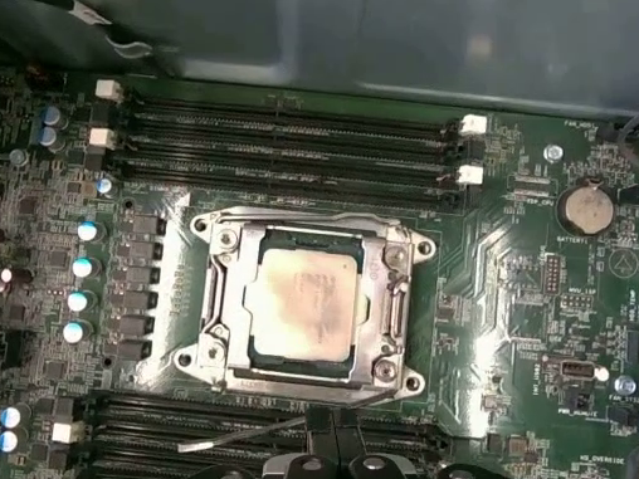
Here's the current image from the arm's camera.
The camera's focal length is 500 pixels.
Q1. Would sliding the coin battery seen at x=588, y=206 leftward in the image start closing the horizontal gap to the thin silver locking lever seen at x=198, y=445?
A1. yes

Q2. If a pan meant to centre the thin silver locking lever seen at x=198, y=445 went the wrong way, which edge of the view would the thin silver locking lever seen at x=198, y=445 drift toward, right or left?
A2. left

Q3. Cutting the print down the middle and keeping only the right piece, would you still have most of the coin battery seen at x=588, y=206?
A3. yes

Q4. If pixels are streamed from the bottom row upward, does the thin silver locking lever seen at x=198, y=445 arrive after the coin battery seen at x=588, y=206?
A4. no

